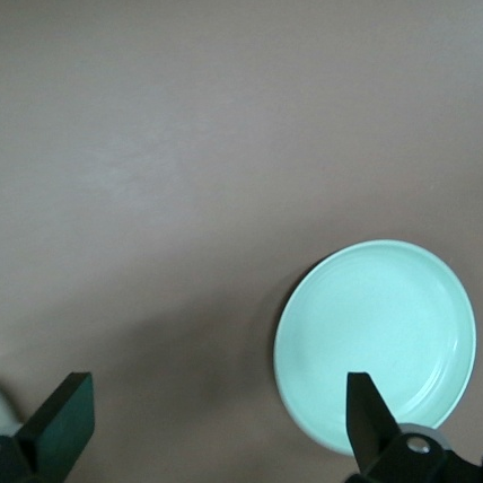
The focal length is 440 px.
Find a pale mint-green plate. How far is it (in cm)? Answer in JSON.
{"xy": [384, 310], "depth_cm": 42.0}
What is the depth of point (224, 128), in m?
0.397
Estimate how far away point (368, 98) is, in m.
0.422
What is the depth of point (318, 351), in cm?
40.8
